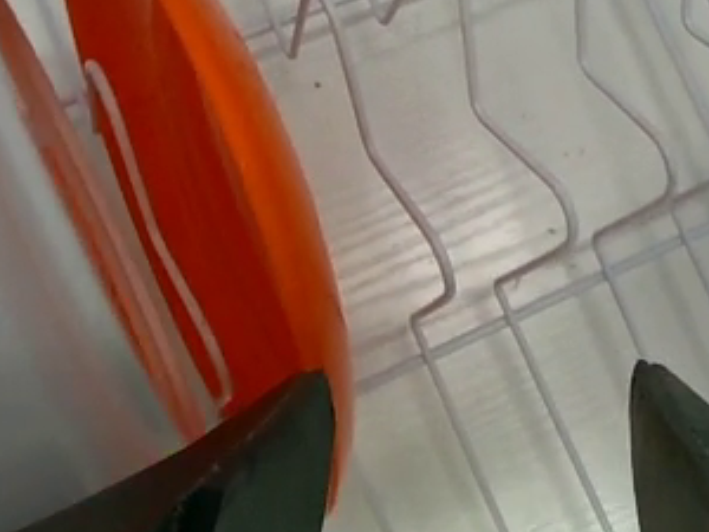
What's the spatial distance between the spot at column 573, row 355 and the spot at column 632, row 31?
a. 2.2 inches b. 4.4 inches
b
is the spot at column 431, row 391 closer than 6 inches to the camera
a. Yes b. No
b
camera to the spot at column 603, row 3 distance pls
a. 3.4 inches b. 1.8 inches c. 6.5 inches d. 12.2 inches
d
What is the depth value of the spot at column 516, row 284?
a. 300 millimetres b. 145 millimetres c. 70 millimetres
a
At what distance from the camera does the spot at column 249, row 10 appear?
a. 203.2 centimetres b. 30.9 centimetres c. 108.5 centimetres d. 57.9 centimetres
b
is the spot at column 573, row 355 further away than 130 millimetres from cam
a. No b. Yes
b
